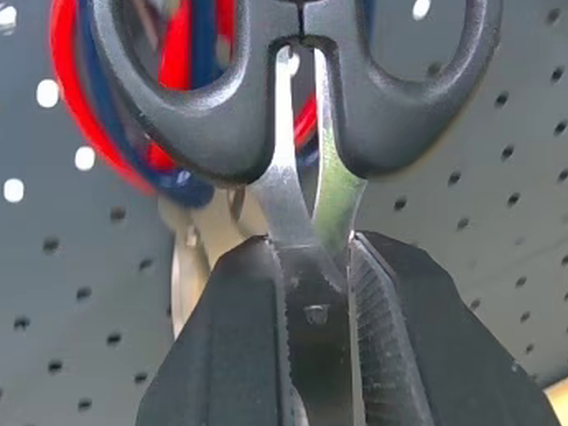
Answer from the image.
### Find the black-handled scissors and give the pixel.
x=297, y=10

